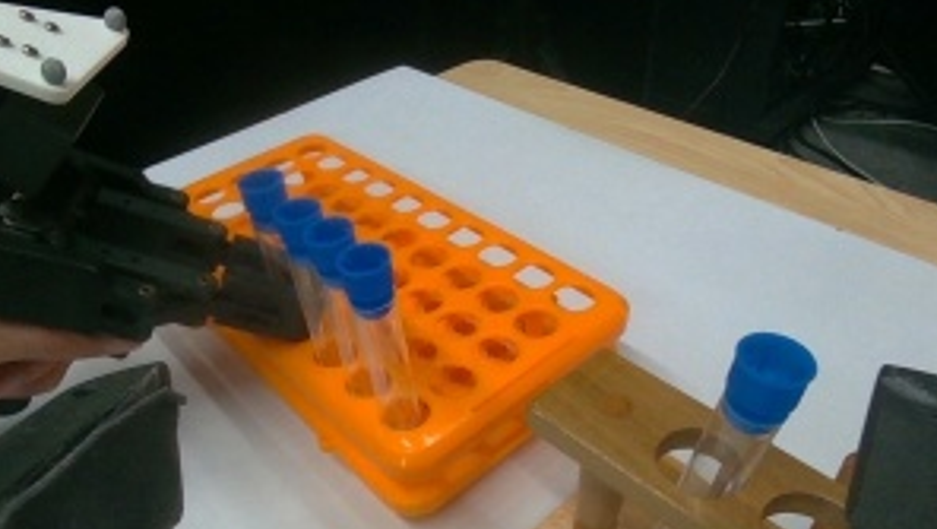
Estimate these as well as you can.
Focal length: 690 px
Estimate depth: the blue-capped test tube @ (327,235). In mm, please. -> Around 218mm
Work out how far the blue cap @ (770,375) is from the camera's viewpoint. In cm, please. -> Around 14.3cm
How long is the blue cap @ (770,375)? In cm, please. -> Around 2.1cm
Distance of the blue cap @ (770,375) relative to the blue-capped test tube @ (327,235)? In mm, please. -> Around 136mm
